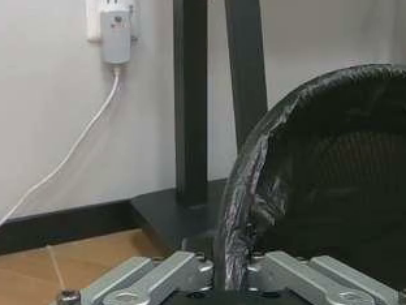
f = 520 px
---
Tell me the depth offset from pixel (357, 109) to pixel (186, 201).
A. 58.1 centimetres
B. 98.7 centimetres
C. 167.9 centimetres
A

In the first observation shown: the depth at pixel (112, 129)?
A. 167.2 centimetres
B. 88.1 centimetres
B

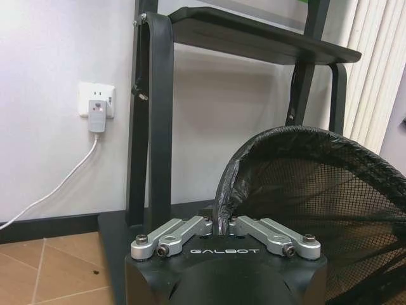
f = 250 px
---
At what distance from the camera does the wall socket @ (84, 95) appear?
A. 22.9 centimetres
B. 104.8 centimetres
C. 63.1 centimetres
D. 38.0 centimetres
C

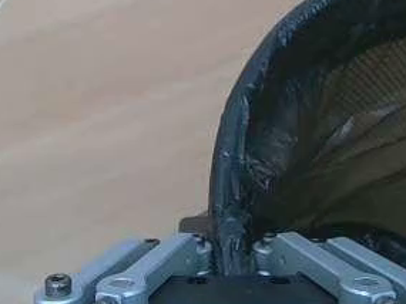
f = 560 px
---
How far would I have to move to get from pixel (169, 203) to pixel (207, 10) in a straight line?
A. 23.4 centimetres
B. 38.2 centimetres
A

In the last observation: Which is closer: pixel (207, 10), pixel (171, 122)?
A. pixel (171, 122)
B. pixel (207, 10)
A

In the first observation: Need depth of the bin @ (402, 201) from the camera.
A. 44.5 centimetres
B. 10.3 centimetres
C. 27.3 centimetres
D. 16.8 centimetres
C

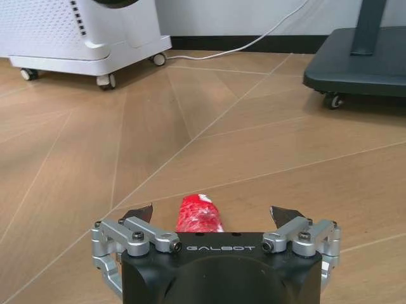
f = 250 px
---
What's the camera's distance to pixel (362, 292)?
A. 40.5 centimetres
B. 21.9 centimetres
B

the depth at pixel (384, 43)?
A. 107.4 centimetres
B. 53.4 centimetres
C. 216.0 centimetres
B

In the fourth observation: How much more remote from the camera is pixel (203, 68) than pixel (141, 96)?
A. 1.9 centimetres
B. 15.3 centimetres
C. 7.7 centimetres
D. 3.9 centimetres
B

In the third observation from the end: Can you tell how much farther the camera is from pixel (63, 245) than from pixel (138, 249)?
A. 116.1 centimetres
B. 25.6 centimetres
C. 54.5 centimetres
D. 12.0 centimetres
C

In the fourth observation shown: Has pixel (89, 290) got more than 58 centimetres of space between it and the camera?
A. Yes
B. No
B

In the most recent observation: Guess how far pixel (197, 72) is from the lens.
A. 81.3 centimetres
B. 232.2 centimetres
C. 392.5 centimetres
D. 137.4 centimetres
A

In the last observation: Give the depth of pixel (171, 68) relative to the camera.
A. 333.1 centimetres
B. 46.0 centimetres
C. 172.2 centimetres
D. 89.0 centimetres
D

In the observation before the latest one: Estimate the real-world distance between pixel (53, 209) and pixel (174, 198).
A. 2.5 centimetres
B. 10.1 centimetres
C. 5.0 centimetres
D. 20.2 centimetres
B

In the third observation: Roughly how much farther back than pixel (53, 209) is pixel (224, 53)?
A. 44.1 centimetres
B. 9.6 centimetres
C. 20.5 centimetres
B

